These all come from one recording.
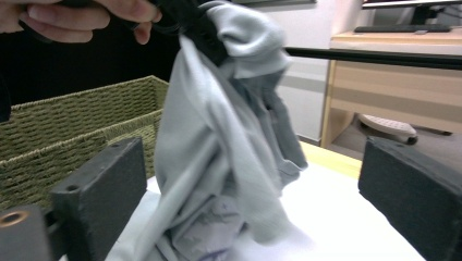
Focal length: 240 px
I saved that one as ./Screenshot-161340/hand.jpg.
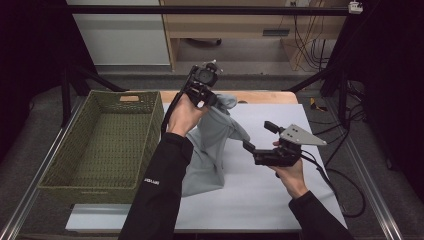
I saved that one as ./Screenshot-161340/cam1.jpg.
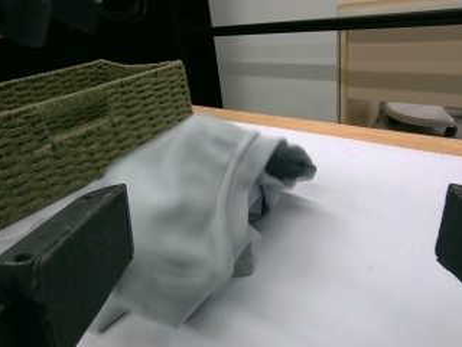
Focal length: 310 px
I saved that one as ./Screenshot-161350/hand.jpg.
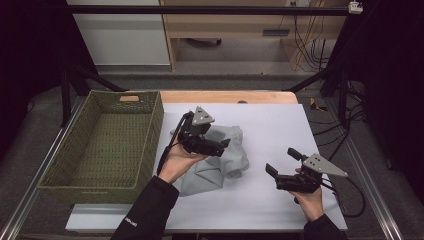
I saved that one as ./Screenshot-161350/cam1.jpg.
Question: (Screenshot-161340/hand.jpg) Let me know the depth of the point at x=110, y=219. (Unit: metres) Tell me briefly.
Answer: Around 0.07 m.

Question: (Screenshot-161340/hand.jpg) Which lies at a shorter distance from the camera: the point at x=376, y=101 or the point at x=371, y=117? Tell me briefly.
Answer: The point at x=376, y=101, it seems.

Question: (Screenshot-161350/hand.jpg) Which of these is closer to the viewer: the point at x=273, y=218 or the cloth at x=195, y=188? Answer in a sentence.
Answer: It's the cloth at x=195, y=188.

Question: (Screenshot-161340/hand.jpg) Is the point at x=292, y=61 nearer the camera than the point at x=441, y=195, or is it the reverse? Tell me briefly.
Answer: Looks like the point at x=441, y=195.

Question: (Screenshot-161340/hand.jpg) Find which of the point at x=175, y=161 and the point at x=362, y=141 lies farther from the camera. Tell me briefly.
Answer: Farther: the point at x=362, y=141

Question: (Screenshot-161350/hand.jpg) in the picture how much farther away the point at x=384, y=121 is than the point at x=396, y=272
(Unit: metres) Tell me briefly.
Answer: 1.68 m farther.

